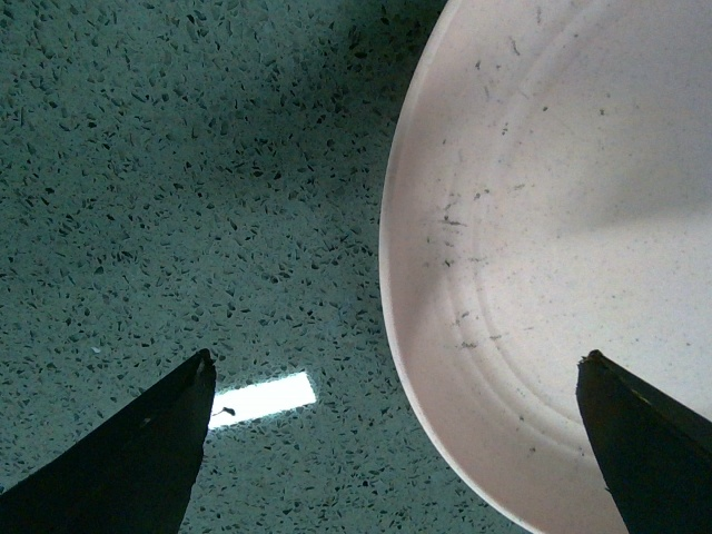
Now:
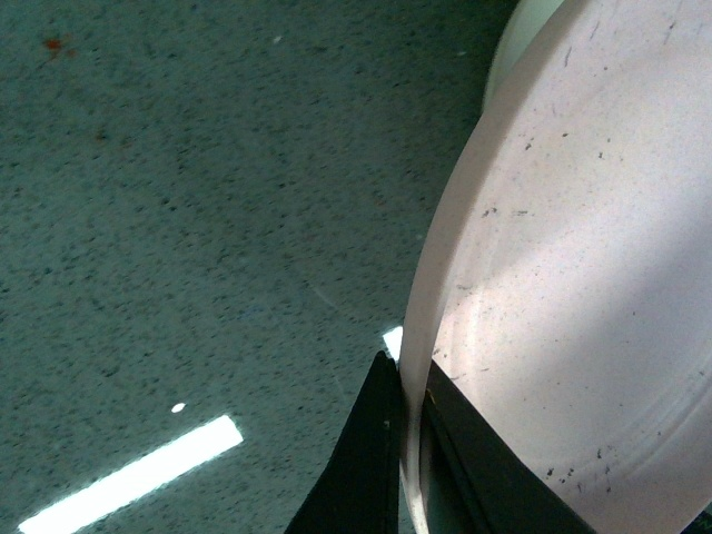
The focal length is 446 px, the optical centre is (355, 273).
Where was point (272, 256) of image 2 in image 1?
out of view
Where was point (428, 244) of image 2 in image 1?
moved
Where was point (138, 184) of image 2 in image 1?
out of view
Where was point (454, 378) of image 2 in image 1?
moved
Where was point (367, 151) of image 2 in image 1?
out of view
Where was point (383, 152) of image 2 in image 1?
out of view
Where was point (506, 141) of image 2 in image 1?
moved
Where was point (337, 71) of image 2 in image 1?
out of view
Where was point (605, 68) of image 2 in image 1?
moved
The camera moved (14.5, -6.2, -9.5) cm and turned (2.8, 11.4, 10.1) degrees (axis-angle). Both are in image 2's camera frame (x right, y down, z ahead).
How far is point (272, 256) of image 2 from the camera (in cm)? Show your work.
In image 1: out of view, so can't triangulate
Estimated depth ≈ 24.4 cm
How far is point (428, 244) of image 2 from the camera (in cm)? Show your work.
In image 1: it moved, so can't triangulate
Estimated depth ≈ 7.7 cm
